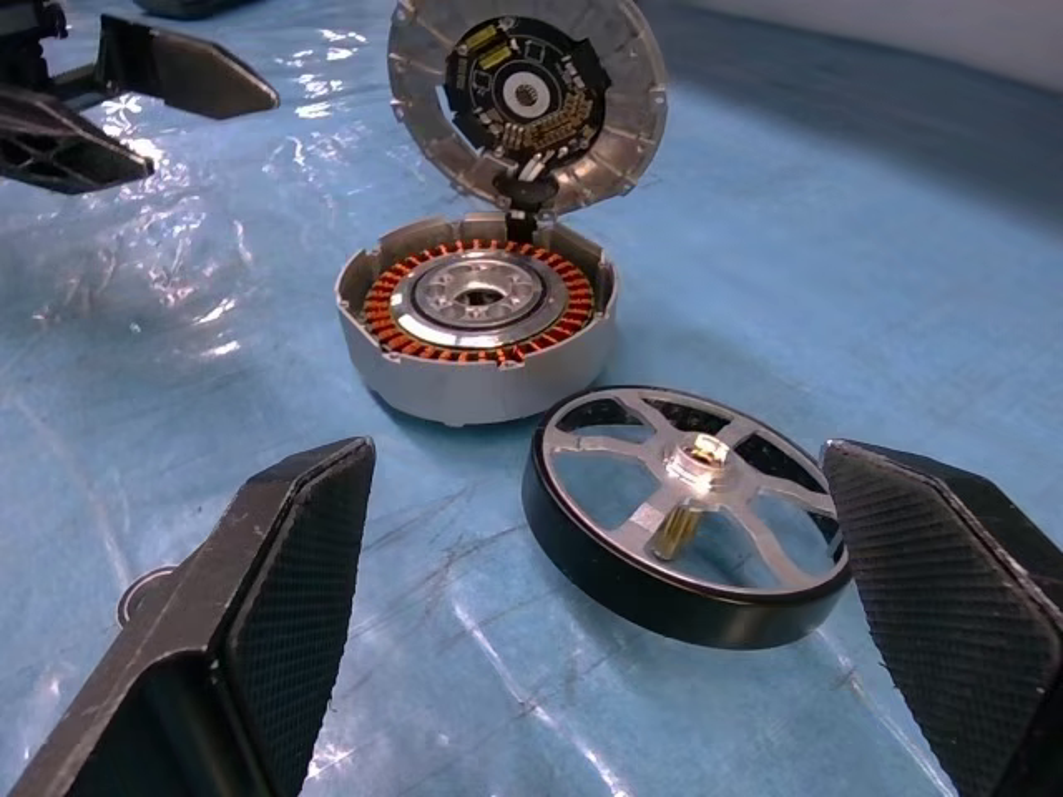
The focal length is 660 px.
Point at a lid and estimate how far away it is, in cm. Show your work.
Pixel: (533, 100)
Edge pixels: (394, 107), (665, 107)
Apparent size = 665 - 394 = 271 px
True size ≈ 8.8 cm
Distance = focal length * true size / apparent size = 660 * 8.8 / 271 = 21.4 cm
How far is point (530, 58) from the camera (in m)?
0.199
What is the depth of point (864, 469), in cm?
9.3
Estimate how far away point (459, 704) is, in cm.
15.1
